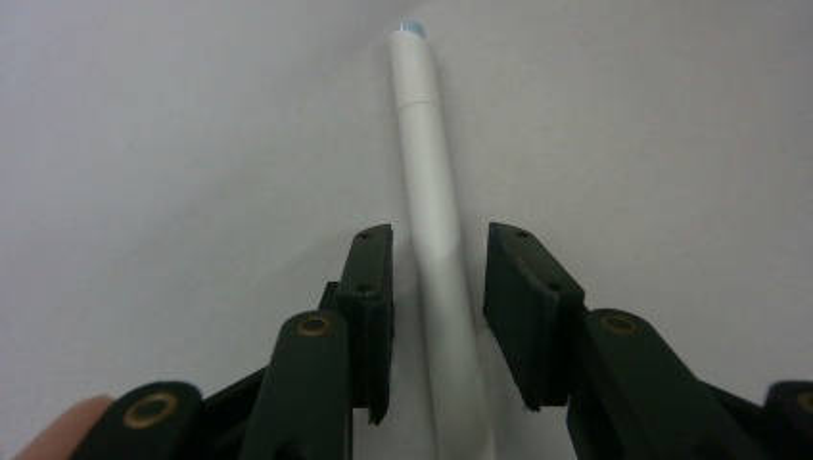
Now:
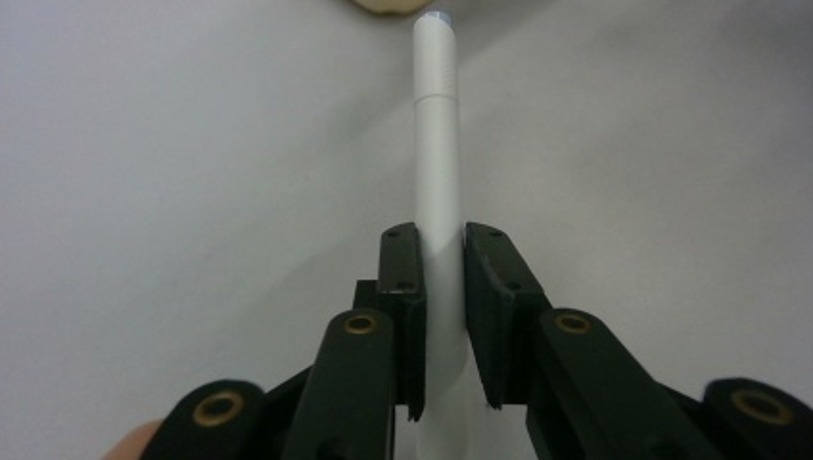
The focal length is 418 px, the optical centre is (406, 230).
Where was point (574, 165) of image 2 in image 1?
[624, 81]
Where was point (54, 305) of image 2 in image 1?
[31, 276]
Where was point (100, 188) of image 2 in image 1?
[65, 138]
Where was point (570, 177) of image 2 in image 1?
[619, 96]
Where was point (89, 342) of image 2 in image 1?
[75, 315]
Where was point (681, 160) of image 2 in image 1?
[758, 66]
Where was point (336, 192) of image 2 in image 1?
[340, 128]
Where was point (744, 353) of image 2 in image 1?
out of view
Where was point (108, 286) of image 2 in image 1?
[88, 251]
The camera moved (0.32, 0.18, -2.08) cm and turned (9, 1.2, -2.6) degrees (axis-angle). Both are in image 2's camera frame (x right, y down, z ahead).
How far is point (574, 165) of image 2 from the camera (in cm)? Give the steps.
Match in image 1: (624, 81)
Lens distortion: small
Without the rotation = (624, 81) rotated by (-9, -1.2, 2.6) degrees = (609, 162)
Disparity in x = 609 - 574 = 35 px
Pixels from centre = 609 - 406 = 203 px
Depth = (focal length · move right - pixels from centre · move ahead) / disparity = (418 · 0.32 - 203 · (-2.08)) / 35 = (133.76 - (-422.24)) / 35 = 556 / 35 = 15.9 cm
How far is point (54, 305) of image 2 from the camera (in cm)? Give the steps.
Match in image 1: (31, 276)
Lens distortion: small
Without the rotation = (31, 276) rotated by (-9, -1.2, 2.6) degrees = (1, 327)
Disparity in x = 1 - 54 = -53 px
Pixels from centre = 1 - 406 = -405 px
Depth = (focal length · move right - pixels from centre · move ahead) / disparity = (418 · 0.32 - (-405) · (-2.08)) / (-53) = (133.76 - 842.4) / (-53) = -708.64 / (-53) = 13.4 cm
